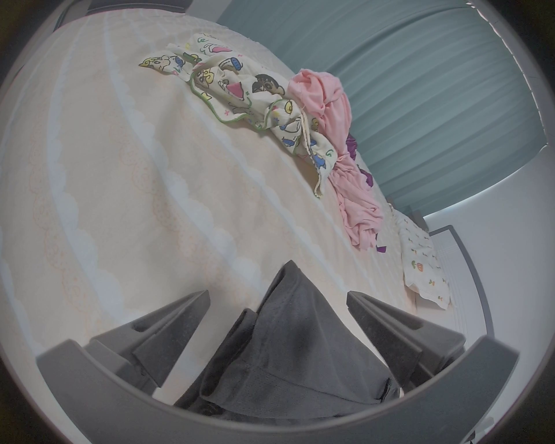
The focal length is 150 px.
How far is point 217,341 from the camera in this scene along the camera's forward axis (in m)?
0.080

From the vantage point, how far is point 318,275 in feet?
0.545

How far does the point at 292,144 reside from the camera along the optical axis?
202 mm

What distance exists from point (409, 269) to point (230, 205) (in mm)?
813

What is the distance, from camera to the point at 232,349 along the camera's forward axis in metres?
0.076

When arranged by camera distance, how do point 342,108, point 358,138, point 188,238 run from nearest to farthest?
point 188,238
point 342,108
point 358,138

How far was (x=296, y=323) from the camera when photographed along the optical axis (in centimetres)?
10.1

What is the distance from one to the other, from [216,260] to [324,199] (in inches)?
7.80

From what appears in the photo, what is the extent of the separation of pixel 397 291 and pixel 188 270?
619mm

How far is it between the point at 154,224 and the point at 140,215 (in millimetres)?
11

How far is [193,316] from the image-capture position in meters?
0.068

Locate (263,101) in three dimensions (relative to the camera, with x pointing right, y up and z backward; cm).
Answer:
(-1.7, 14.9, -15.4)

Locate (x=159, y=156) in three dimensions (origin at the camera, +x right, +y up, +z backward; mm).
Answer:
(-92, 52, -93)

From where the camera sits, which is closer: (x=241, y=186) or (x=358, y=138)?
(x=241, y=186)

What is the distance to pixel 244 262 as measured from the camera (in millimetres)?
115

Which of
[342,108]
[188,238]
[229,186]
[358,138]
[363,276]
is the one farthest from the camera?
[358,138]

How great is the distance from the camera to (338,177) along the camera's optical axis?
286 mm

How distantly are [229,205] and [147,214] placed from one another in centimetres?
6.3

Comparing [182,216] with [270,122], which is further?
[270,122]

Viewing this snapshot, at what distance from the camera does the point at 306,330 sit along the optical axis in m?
0.103

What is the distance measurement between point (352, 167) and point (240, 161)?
9.07 inches

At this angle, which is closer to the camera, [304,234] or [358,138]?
[304,234]

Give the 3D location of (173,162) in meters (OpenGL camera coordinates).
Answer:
(-0.083, 0.048, -0.101)
